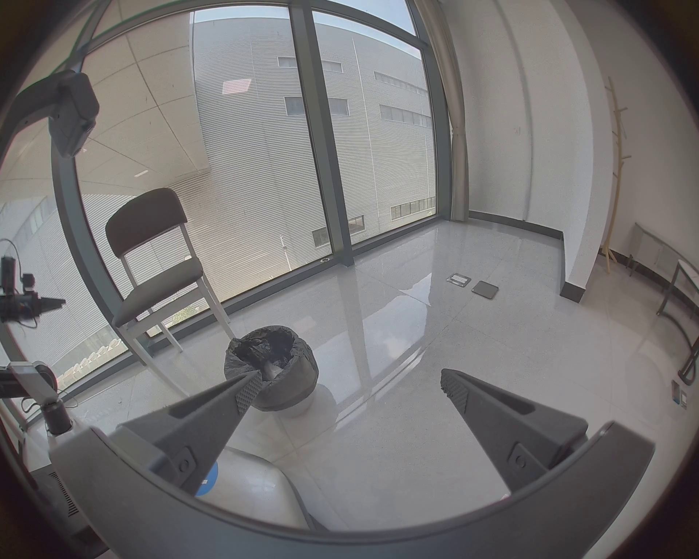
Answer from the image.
Relative to the camera, the spot at pixel (188, 174) sits at a depth of 72 centimeters.
The camera sees the spot at pixel (496, 219) at a depth of 177 centimeters.
From the lens, the spot at pixel (430, 292) is about 96 centimeters away.
Along the camera's viewing axis, the spot at pixel (442, 301) is 88 centimeters out.
Of the spot at pixel (510, 364) and the spot at pixel (451, 221), the camera is farther from the spot at pixel (451, 221).
The camera is separated from the spot at pixel (383, 288) by 105 centimeters.
The straight-line distance between the spot at pixel (451, 221) and the spot at pixel (383, 288) is 157 centimeters.
